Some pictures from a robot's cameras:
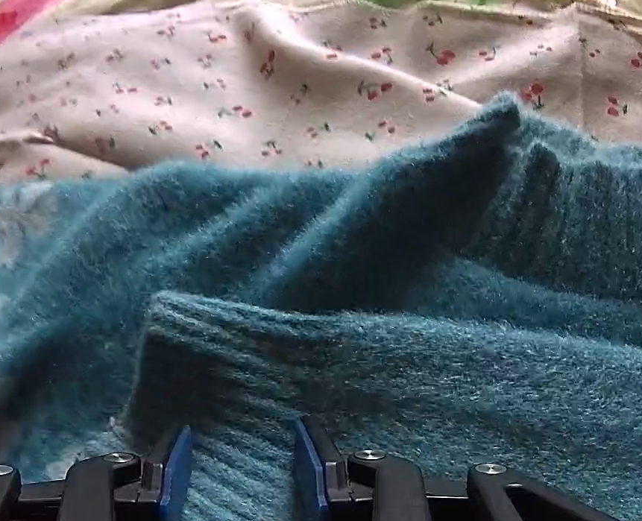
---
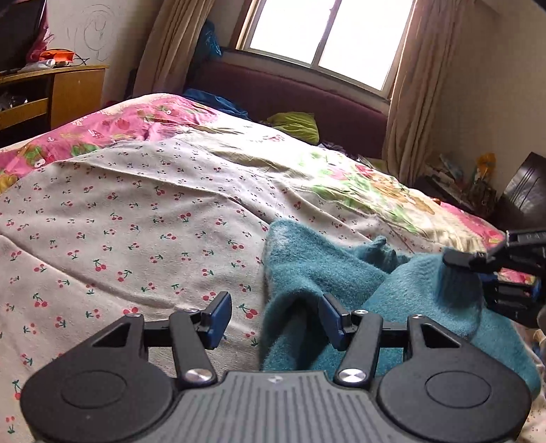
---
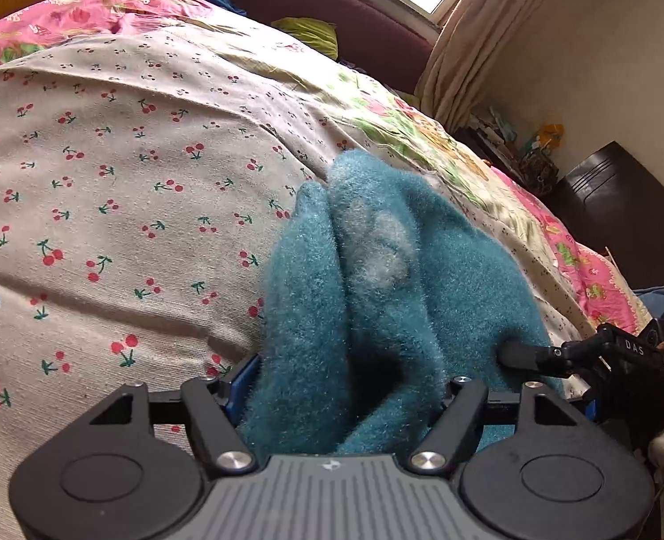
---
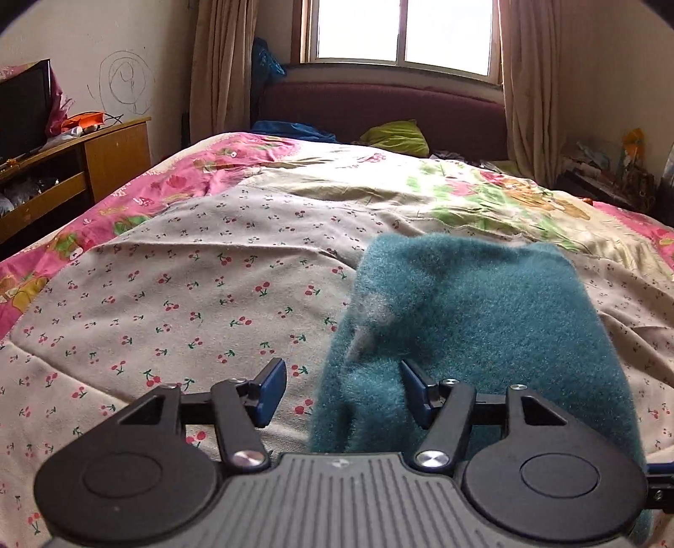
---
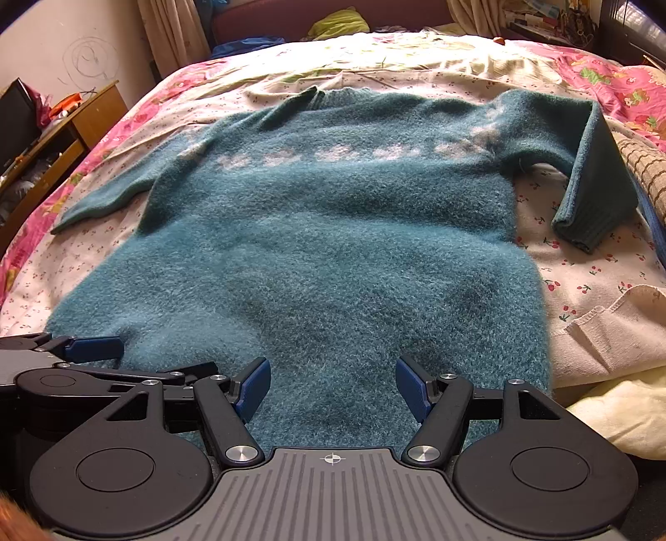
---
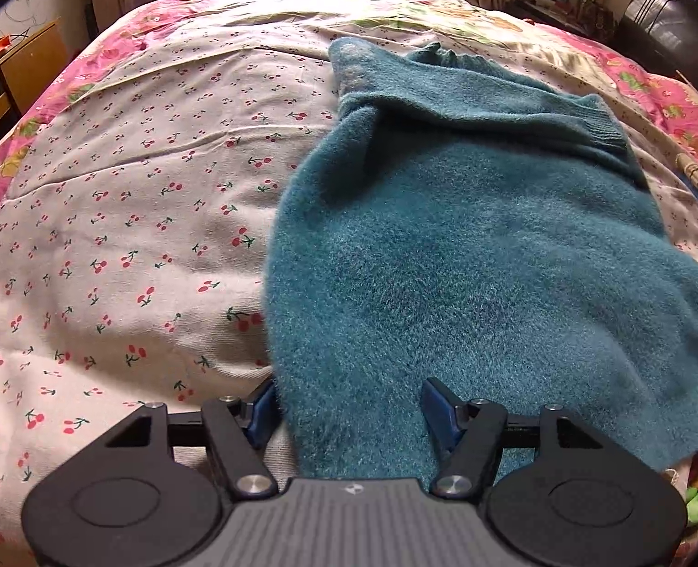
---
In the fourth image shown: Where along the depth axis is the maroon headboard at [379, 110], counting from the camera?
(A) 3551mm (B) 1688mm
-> (B)
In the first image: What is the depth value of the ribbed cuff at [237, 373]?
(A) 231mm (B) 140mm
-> (B)
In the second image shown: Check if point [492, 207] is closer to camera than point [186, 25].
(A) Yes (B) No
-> (A)
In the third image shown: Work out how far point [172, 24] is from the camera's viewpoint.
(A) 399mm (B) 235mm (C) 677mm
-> (A)
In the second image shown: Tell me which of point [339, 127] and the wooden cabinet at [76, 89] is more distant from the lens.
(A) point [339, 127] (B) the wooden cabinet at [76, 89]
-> (A)
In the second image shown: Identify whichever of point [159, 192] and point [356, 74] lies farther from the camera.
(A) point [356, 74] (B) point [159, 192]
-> (A)
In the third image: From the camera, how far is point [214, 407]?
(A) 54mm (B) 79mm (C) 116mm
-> (B)
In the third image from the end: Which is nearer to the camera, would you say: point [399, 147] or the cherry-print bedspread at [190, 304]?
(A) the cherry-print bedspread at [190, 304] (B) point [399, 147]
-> (A)
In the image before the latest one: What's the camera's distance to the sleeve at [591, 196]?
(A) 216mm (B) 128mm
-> (A)
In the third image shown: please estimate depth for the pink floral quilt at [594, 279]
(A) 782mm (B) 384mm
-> (A)
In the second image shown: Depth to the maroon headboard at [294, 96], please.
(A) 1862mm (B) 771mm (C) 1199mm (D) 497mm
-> (A)
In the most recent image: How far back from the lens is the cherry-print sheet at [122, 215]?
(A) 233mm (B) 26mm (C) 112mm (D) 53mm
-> (A)
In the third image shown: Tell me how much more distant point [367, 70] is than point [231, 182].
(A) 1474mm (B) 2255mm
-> (A)
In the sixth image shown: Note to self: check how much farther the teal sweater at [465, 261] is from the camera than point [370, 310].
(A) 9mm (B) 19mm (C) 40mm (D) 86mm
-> (C)
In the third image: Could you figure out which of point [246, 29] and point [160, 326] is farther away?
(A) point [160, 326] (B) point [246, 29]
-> (B)
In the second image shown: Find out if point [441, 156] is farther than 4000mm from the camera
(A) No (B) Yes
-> (A)
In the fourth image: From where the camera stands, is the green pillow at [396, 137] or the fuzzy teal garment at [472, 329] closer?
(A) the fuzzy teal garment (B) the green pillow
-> (A)
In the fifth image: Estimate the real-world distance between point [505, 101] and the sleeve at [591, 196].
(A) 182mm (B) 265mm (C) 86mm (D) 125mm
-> (A)
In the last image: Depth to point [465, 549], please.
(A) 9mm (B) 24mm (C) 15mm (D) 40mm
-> (D)
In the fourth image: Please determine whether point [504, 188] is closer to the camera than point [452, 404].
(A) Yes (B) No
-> (B)
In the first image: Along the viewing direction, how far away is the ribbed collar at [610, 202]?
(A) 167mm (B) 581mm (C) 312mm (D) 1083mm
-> (A)
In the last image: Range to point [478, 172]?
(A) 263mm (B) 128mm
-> (A)
